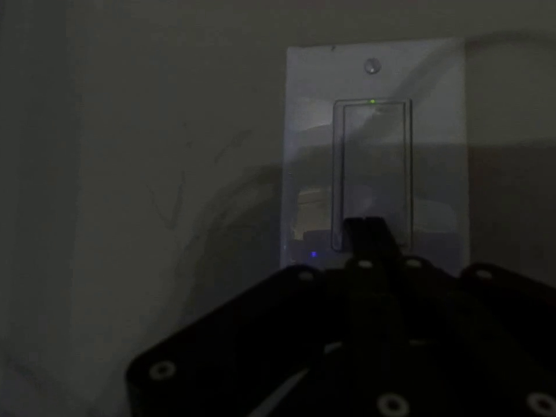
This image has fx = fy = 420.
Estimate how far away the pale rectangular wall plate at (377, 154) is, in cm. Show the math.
Actual size ~ 7.9 cm
Edges: (284, 155), (467, 155)
Apparent size = 467 - 284 = 183 px
Distance = focal length * actual size / apparent size = 420 * 7.9 / 183 = 18.1 cm
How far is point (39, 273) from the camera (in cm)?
21.4
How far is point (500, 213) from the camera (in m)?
0.18
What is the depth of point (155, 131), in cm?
21.2
